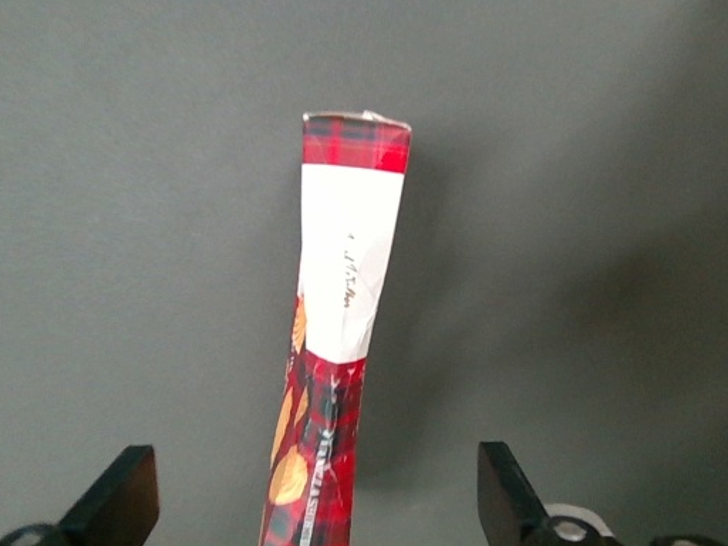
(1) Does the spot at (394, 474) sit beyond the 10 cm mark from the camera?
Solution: yep
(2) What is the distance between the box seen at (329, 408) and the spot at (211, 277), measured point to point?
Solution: 13.7 cm
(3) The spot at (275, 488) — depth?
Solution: 24.7 cm
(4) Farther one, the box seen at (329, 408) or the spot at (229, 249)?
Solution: the spot at (229, 249)
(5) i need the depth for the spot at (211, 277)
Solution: 31.5 cm
